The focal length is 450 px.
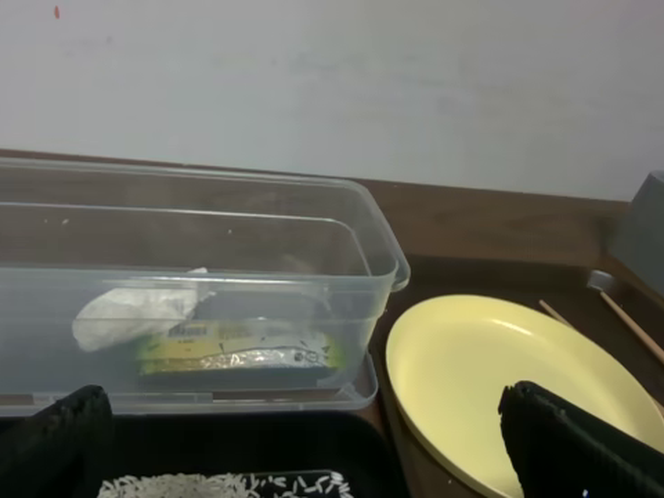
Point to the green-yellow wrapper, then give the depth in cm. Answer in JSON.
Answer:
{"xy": [246, 352], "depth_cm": 27.4}

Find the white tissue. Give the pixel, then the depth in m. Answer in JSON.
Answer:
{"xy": [133, 317], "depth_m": 0.240}

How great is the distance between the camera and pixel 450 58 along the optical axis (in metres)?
0.563

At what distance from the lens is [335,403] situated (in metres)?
0.291

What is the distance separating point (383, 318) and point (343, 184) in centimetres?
11.8

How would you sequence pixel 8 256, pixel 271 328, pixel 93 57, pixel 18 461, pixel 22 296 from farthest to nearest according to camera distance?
pixel 93 57, pixel 8 256, pixel 271 328, pixel 22 296, pixel 18 461

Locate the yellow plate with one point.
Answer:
(509, 374)

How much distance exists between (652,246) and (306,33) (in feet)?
1.489

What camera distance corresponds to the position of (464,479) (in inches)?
10.29

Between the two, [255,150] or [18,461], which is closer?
[18,461]

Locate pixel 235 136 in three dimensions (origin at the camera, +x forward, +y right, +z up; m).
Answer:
(0.575, -0.125, 0.146)

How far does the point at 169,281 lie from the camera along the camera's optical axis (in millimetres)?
227

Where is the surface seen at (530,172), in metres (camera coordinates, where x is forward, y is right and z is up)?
(0.662, 0.284, 0.110)

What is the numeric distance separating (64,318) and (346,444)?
0.176 metres

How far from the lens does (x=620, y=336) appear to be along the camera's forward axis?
410mm

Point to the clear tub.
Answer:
[378,249]

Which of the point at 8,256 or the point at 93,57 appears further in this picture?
the point at 93,57

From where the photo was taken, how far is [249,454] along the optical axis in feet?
0.828

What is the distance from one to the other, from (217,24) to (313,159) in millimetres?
200

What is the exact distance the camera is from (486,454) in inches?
10.98

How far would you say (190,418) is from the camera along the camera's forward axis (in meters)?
0.262
